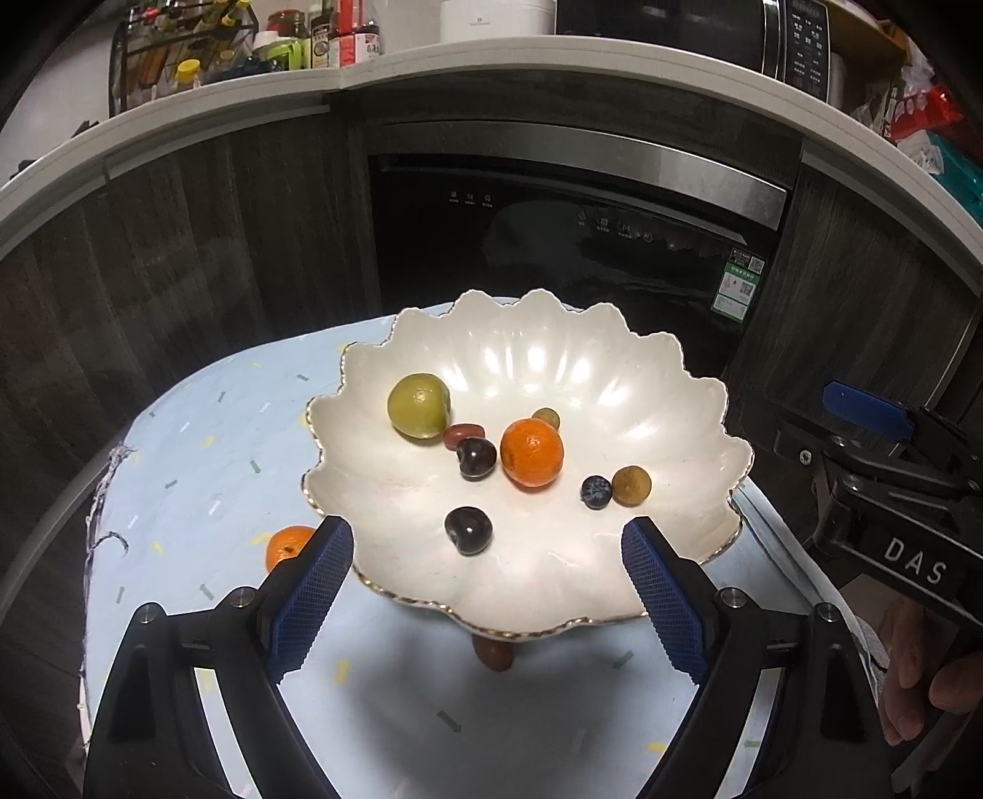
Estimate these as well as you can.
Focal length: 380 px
### Is the orange located at 530,450 narrow enough to fit between fingers that open to 1.9 centimetres?
No

### the spot where the green fruit located at 418,406 is: what camera-relative move (left/right, up/down, forward/back) gets the orange located at 530,450 there? Answer in cm.
7.5 left, 2.8 up and 2.5 forward

### From this view, does the green fruit located at 418,406 appear wider than 3 centimetres?
Yes

### Quick one: in the image, is the green fruit located at 418,406 right of the white scalloped ceramic bowl located at 626,401 or left of it?
left

